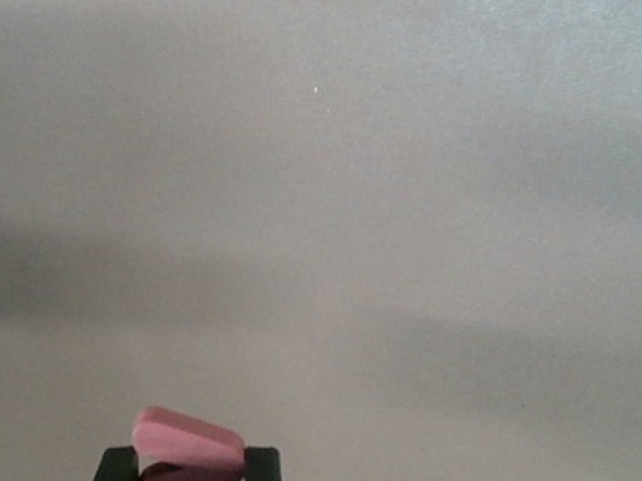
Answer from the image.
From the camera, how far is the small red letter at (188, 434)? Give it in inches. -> 5.5 inches
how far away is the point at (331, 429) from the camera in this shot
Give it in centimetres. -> 30.8 centimetres
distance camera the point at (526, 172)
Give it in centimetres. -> 27.7 centimetres
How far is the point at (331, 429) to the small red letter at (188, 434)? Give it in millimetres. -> 176 millimetres
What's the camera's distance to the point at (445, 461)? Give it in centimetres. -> 31.7 centimetres
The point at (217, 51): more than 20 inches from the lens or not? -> No
